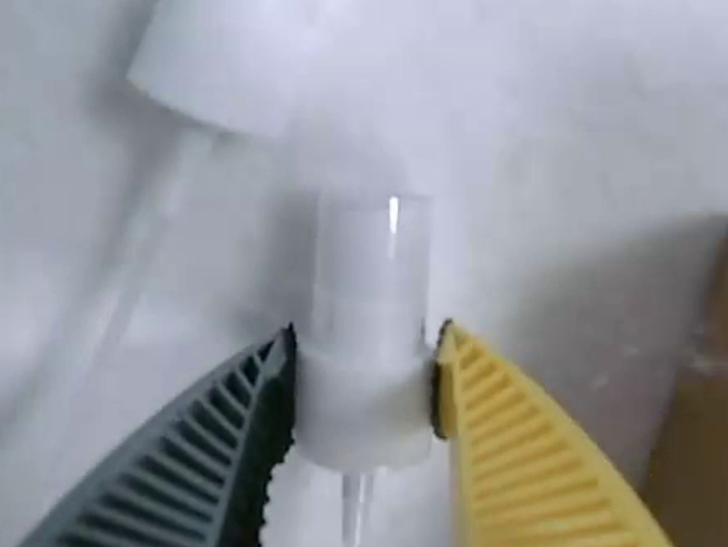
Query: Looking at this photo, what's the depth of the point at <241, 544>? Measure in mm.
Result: About 95 mm
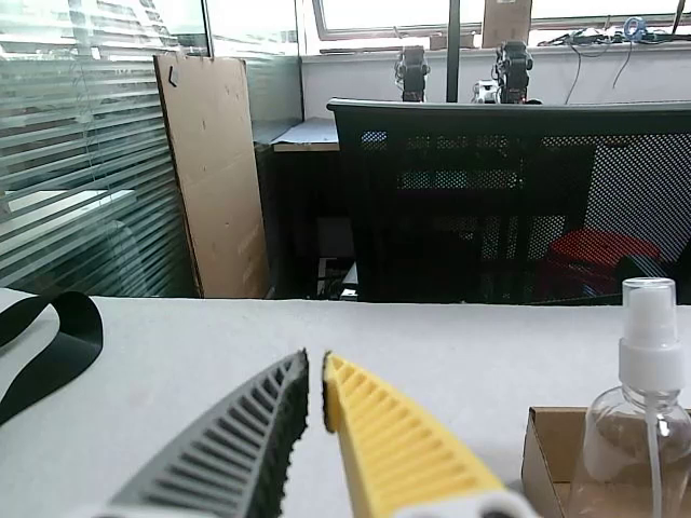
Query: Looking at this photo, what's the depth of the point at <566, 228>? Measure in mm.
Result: About 640 mm
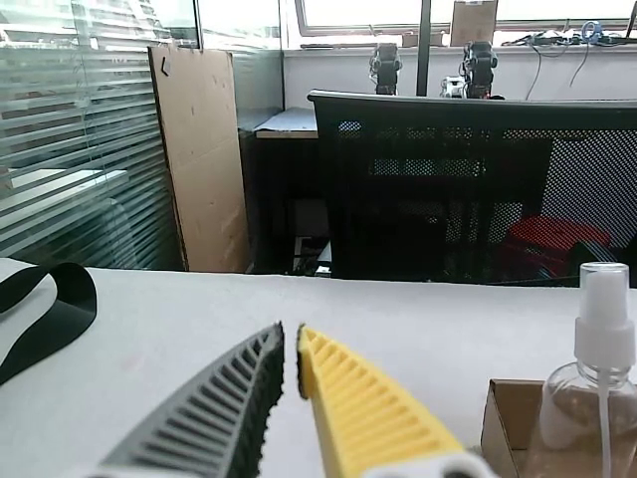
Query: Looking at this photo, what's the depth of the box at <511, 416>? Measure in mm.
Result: About 276 mm
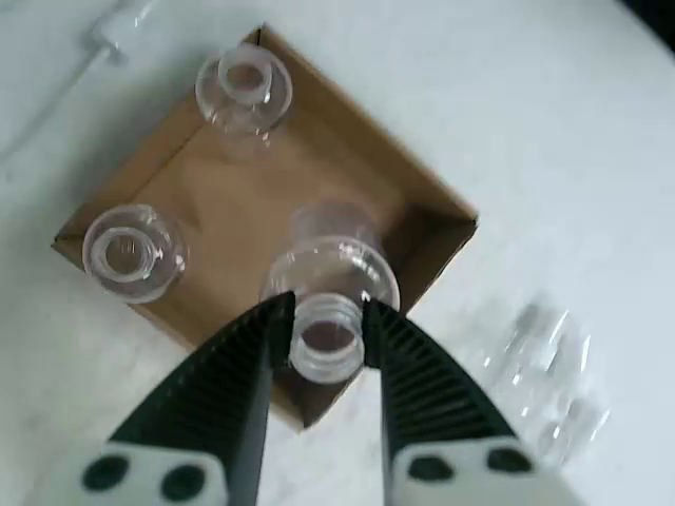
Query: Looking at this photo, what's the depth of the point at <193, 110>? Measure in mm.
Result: About 256 mm
